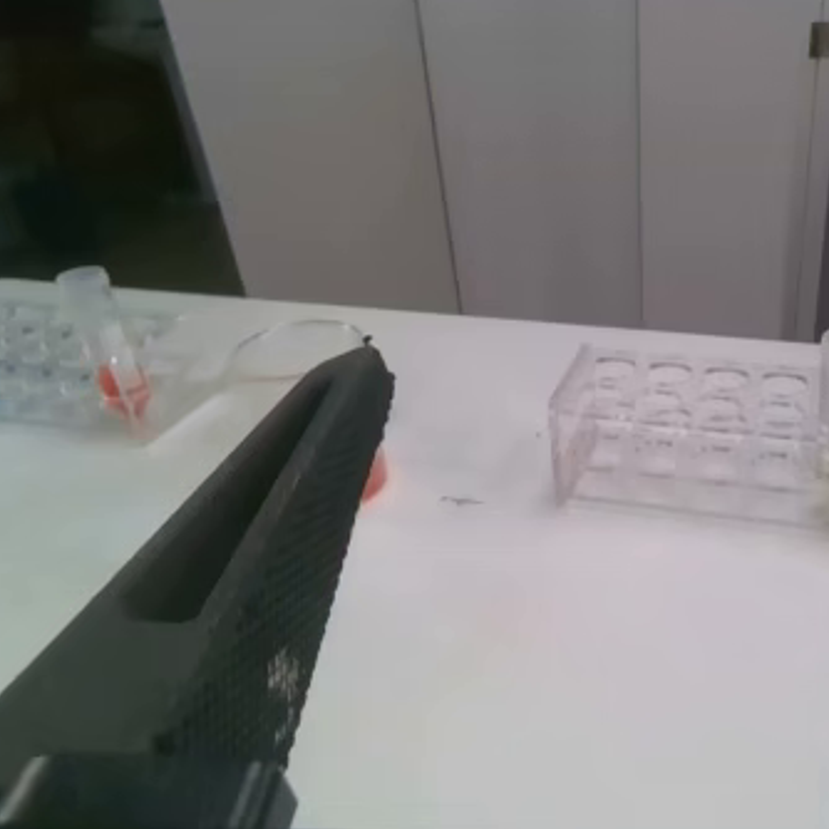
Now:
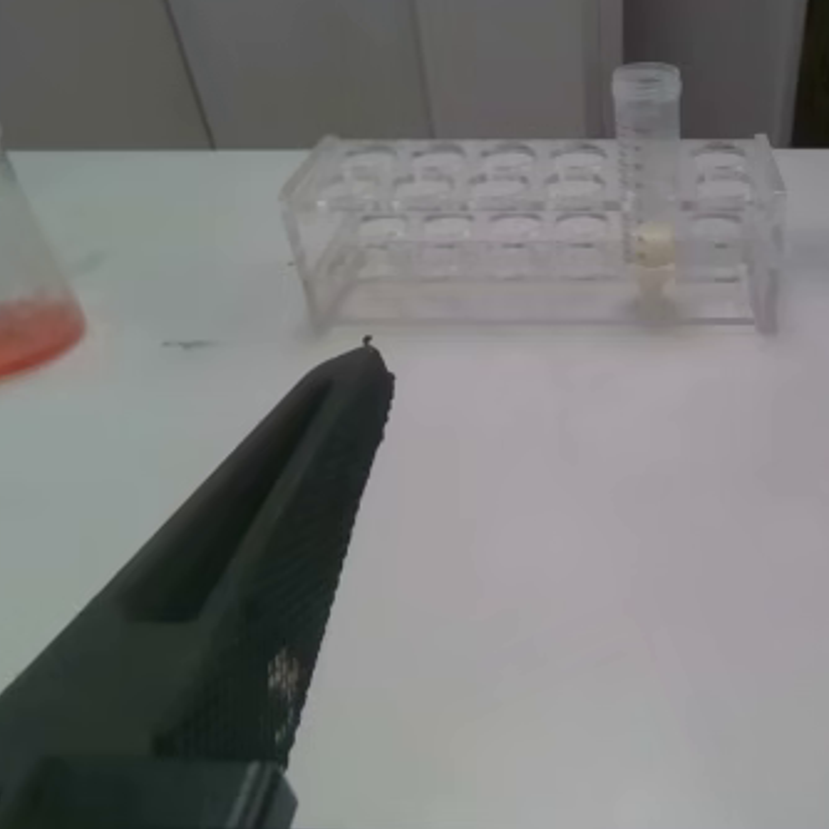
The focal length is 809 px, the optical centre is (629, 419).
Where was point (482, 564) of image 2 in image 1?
[679, 734]
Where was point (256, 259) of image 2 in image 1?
[512, 427]
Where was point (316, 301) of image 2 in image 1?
[560, 479]
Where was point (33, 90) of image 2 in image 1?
[329, 223]
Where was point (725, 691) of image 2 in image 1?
out of view
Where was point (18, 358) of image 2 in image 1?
hidden
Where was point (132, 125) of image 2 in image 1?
[396, 252]
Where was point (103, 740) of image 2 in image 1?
on the gripper
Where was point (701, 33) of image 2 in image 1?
out of view
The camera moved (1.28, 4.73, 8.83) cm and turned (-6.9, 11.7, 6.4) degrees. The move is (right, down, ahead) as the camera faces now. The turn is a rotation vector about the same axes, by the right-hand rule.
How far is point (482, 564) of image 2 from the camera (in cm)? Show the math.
Match in image 1: (679, 734)
Lens distortion: small
Corrected for the turn = (679, 734) rotated by (6.9, -11.7, -6.4) degrees = (543, 629)
Shift in y = 629 − 564 = 65 px
Pixels from centre = 629 − 419 = 210 px
Depth = (focal length × move down − pixels from centre × move ahead) / shift = (809 × 4.73 − 210 × 8.83) / 65 = (3826.57 − 1854.3) / 65 = 1972.27 / 65 = 30.3 cm
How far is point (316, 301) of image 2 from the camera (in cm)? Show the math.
Match in image 1: (560, 479)
Lens distortion: small
Corrected for the turn = (560, 479) rotated by (6.9, -11.7, -6.4) degrees = (391, 399)
Shift in y = 399 − 301 = 98 px
Pixels from centre = 399 − 419 = -20 px
Depth = (focal length × move down − pixels from centre × move ahead) / shift = (809 × 4.73 − (-20) × 8.83) / 98 = (3826.57 − (-176.6)) / 98 = 4003.17 / 98 = 40.8 cm
